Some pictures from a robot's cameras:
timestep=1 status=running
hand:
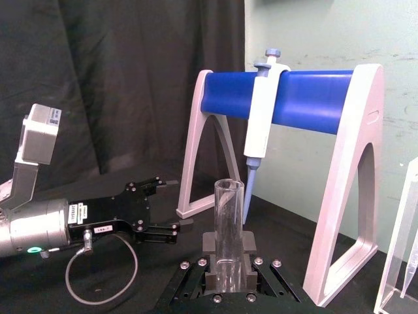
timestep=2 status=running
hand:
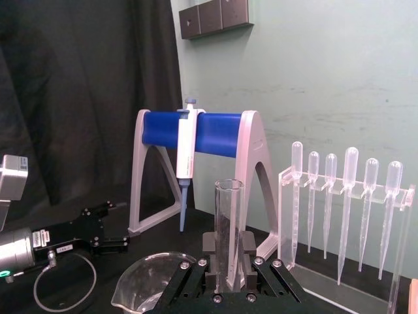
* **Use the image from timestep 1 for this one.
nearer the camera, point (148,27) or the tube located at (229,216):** tube located at (229,216)
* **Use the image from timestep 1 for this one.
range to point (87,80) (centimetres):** 65
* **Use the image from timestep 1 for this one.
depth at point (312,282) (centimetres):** 30
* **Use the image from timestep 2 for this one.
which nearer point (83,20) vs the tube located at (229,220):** tube located at (229,220)
